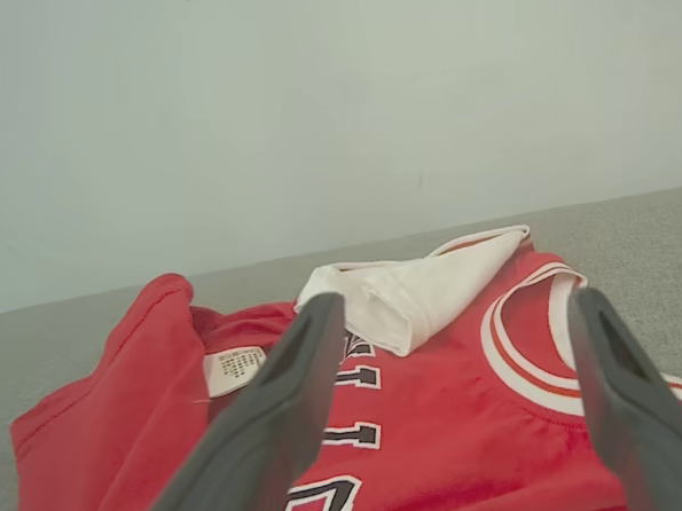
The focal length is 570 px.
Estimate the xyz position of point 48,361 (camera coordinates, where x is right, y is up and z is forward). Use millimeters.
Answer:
(-215, -81, 476)

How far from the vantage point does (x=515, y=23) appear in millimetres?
545

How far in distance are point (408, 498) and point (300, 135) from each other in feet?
1.717

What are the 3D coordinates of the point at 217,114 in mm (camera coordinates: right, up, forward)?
(-132, 159, 690)

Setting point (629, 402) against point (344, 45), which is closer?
point (629, 402)

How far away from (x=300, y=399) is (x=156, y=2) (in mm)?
665

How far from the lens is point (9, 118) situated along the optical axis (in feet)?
2.576

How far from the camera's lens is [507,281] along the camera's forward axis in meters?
0.323

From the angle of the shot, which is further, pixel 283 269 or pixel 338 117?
pixel 338 117

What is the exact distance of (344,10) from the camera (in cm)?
59.7

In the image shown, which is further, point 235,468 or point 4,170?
point 4,170

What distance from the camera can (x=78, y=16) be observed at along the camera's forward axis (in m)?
0.697

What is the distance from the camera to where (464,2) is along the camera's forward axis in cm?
55.4

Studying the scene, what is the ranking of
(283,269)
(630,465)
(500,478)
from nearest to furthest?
(630,465), (500,478), (283,269)

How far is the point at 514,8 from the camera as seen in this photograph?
1.771 feet

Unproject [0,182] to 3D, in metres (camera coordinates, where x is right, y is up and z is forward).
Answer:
(-0.424, 0.091, 0.833)

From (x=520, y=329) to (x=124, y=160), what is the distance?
606 millimetres

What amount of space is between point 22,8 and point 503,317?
26.56 inches

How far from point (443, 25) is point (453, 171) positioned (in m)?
0.150

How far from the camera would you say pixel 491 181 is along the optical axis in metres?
0.618

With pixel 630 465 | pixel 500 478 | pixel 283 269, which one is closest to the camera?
pixel 630 465

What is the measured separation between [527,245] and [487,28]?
0.984ft

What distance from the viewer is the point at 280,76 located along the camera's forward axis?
0.647 m
